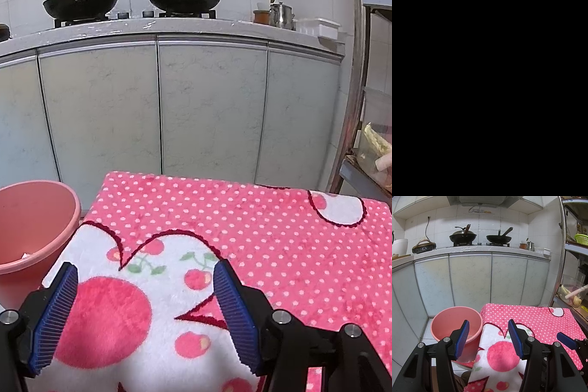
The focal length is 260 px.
The scene depth at the spot at pixel 180,355 is 204mm.
Measured in 3D, the distance from the cloth-covered worktop at 294,239 to the spot at pixel 173,322 is 199mm.
Comparing the cloth-covered worktop at 294,239 with the spot at pixel 247,46, the object at greater depth is the spot at pixel 247,46.
Seen from the camera, the spot at pixel 173,322 lies at a depth of 233mm.
The spot at pixel 91,182 is at a depth of 945mm.
The distance separating the spot at pixel 247,46 and the spot at pixel 261,94 is roughly 189mm.
Taking depth into account, the spot at pixel 91,182 and the spot at pixel 135,286 are 772mm apart.
